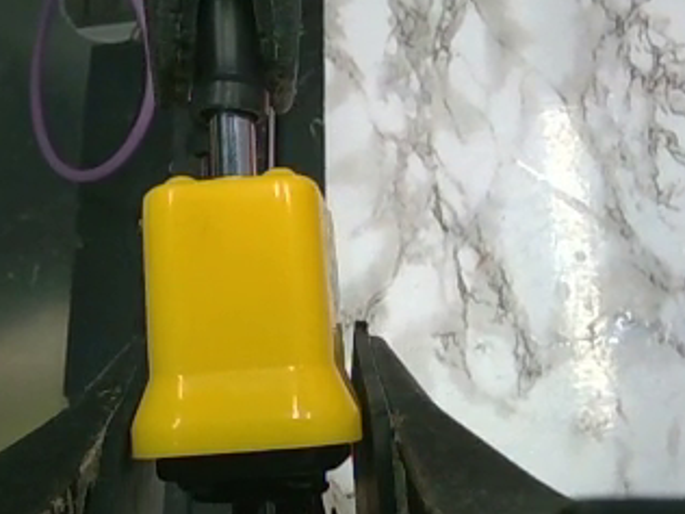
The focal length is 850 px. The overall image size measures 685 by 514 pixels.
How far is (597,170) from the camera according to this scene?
499 mm

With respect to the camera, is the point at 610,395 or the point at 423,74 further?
the point at 423,74

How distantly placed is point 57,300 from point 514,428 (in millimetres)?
285

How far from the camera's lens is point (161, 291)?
104 mm

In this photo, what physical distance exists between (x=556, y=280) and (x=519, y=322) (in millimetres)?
32

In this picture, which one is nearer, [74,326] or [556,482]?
[556,482]

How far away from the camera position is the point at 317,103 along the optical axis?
0.54m

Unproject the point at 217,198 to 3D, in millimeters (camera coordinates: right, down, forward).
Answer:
(-15, -7, 105)

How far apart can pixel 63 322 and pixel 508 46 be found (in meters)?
0.32

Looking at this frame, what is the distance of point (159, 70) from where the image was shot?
0.383 ft

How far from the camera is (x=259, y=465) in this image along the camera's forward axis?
0.337 ft

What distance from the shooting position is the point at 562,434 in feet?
1.51

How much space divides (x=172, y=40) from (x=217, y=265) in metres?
0.03

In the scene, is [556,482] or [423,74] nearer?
[556,482]

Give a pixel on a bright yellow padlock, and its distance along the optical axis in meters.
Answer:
(243,315), 0.102 meters

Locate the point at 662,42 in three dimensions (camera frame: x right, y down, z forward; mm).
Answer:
(191, -129, 516)

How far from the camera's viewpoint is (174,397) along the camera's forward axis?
0.328ft

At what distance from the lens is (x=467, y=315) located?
486mm
